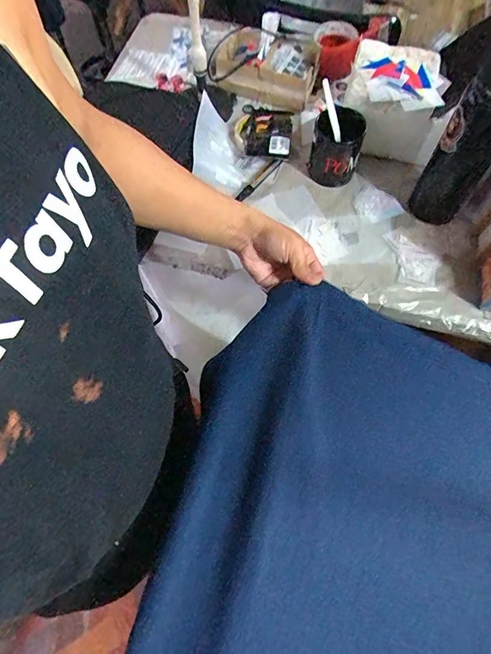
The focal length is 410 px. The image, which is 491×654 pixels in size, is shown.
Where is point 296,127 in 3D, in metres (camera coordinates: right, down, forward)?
(0.100, -0.389, 0.799)

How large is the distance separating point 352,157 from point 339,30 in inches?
15.38

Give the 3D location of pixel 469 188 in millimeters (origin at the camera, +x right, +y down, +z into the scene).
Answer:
(380, -236, 699)

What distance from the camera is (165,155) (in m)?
0.48

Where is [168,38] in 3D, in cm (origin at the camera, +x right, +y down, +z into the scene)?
(-17.8, -66.5, 94.5)

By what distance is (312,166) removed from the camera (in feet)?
2.43

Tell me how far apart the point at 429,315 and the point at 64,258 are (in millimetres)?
570

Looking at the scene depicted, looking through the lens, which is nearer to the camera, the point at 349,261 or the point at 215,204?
the point at 215,204

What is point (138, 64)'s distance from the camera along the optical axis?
0.90 metres

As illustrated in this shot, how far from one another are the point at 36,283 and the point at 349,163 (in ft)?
2.03

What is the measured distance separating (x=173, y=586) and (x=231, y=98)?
0.84 m

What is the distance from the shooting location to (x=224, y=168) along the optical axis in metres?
0.73

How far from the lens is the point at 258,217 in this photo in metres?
0.52

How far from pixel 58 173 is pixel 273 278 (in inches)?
14.09

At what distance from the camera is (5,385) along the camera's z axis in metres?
0.20

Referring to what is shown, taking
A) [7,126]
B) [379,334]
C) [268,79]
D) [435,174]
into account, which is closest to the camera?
[7,126]

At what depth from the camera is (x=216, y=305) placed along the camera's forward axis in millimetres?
999

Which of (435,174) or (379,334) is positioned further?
(435,174)

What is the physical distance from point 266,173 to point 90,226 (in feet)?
1.92

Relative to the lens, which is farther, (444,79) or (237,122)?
(237,122)

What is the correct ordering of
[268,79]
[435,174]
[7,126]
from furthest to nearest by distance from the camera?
[268,79]
[435,174]
[7,126]

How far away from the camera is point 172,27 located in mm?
932

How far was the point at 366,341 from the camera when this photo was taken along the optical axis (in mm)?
477
